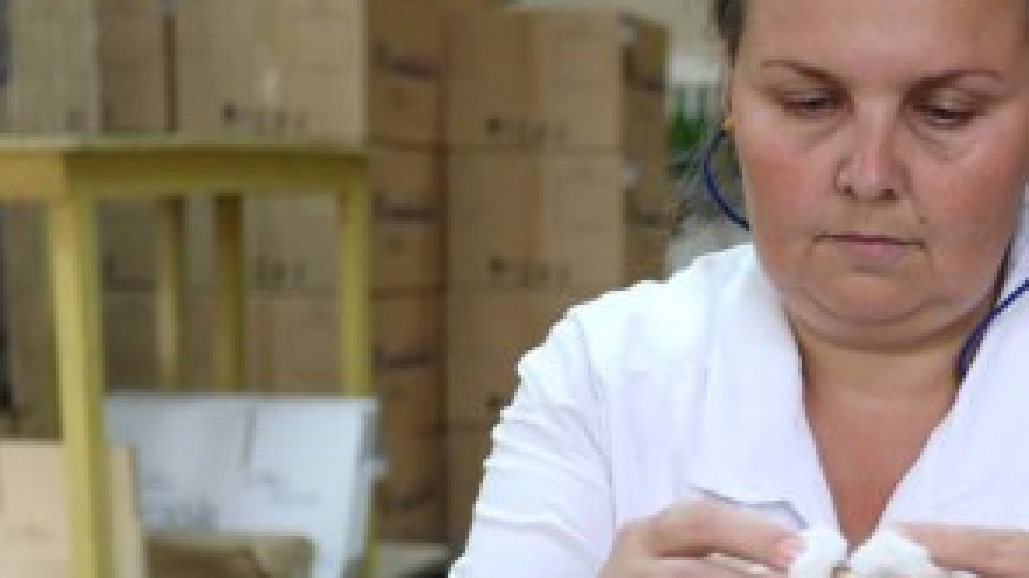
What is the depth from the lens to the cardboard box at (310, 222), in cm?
418.2
